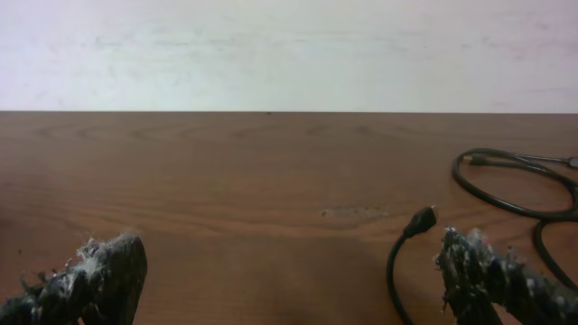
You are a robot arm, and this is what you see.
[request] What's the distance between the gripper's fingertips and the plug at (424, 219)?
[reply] The fingertips are 279 millimetres from the plug at (424, 219).
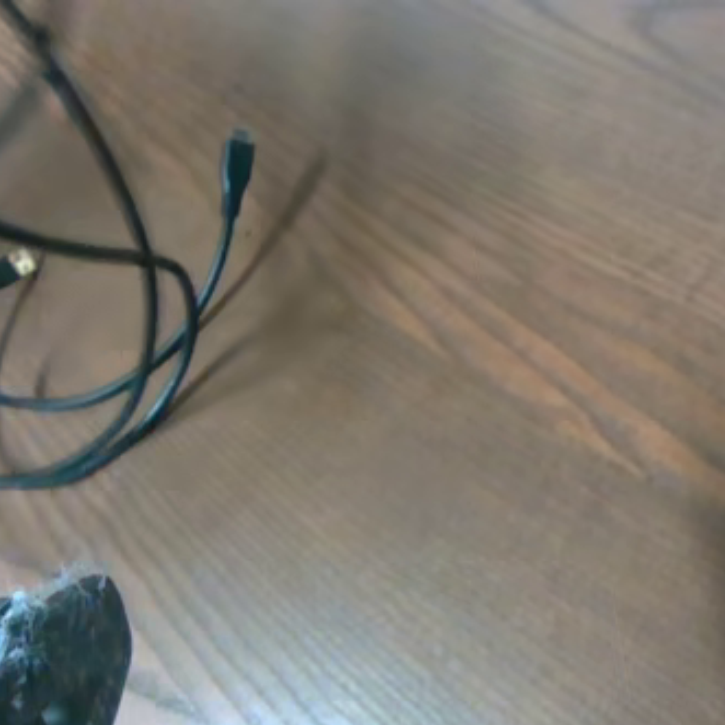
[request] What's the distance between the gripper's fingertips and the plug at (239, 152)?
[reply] The fingertips are 399 millimetres from the plug at (239, 152).
